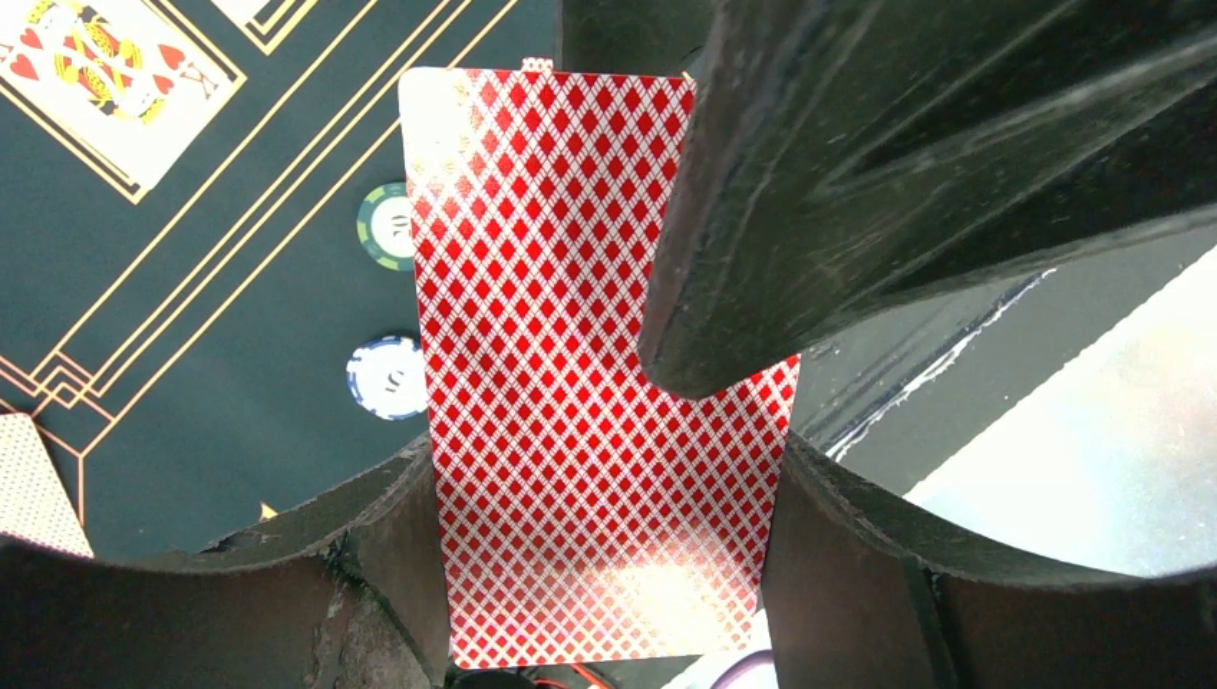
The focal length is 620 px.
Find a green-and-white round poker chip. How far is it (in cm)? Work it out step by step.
Pixel: (382, 223)
Edge pixels: (381, 186), (388, 268)
Size in the image = sqrt((388 - 381)^2 + (268 - 186)^2) = 82 px
Actual size: about 3.7 cm
Depth = focal length * actual size / size in the image = 620 * 3.7 / 82 = 28.0 cm
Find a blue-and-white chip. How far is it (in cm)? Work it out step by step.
Pixel: (386, 381)
Edge pixels: (382, 338), (390, 419)
Size in the image = sqrt((390 - 382)^2 + (419 - 338)^2) = 81 px
Actual size: about 4.0 cm
Depth = focal length * actual size / size in the image = 620 * 4.0 / 81 = 30.6 cm
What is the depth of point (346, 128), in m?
0.28
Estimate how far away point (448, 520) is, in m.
0.11
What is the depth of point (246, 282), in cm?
29.1
